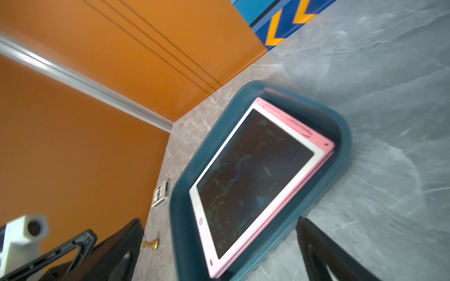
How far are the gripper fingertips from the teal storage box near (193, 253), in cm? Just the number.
29.5

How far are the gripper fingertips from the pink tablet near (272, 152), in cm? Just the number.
20.4

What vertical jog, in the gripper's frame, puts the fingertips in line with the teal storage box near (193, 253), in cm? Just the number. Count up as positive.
-25.8

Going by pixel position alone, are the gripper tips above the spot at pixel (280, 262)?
yes

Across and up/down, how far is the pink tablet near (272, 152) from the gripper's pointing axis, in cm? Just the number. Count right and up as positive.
[9.0, -5.8]

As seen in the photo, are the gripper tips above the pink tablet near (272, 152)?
no

